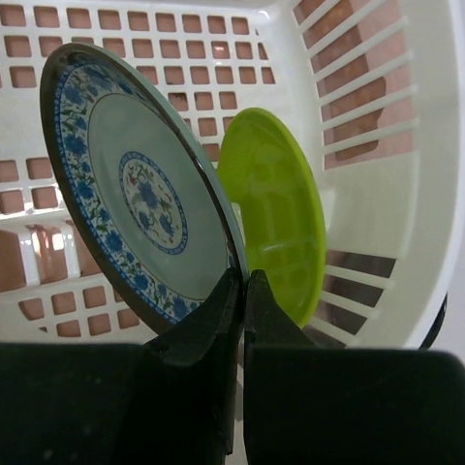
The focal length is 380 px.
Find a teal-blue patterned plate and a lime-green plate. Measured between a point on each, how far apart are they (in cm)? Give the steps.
Teal-blue patterned plate: pixel (140, 194), depth ≈ 18.7 cm
Lime-green plate: pixel (276, 213), depth ≈ 25.4 cm
Offset across the image ≈ 7.0 cm
Depth offset = 25.4 - 18.7 = 6.7 cm
Straight-line distance = √(offset across the image² + depth offset²) = √(7.0² + 6.7²) = 9.7 cm
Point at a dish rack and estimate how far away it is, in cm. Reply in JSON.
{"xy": [397, 145], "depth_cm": 26.7}
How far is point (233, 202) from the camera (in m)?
0.30
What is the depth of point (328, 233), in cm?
32.1
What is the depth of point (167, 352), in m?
0.07
